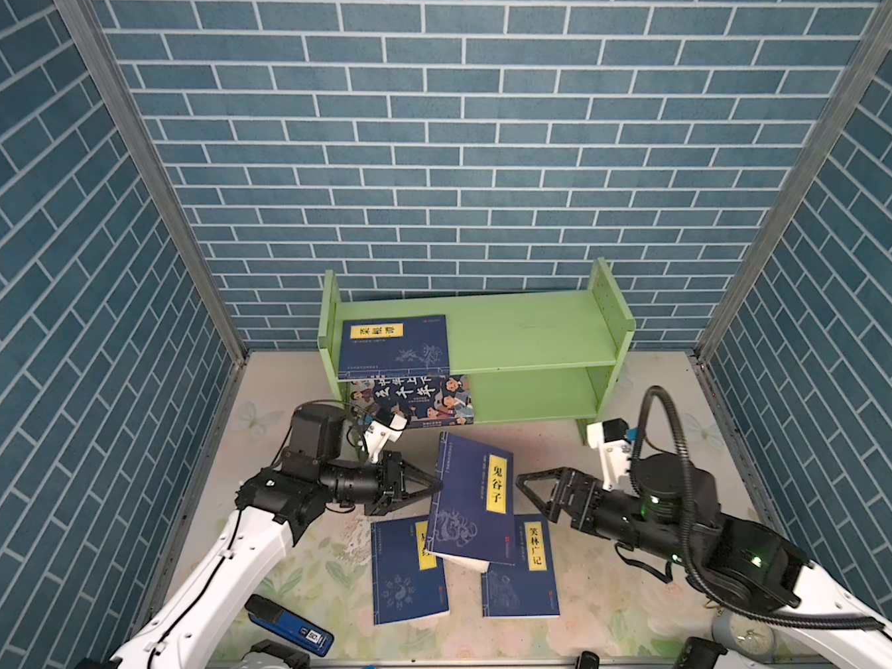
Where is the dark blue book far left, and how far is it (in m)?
(384, 533), 0.928 m
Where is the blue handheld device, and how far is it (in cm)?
(273, 616), 79.3 cm
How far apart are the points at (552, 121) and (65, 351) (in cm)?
86.8
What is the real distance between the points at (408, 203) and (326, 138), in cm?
18.7
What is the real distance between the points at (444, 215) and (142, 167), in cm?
56.4
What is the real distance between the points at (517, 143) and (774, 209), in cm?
54.2
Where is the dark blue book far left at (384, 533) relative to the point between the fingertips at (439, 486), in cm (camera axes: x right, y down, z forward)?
-11.1, 12.9, 21.1
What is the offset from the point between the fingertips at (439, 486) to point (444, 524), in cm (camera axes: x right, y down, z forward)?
0.8, 5.0, -2.2
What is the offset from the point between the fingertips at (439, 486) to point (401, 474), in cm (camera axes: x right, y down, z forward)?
-5.1, -2.4, -4.0
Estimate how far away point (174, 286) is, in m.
1.015
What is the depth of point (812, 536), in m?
0.906
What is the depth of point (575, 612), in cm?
84.4
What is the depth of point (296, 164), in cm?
91.7
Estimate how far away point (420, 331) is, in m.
0.873
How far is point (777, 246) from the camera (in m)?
1.016
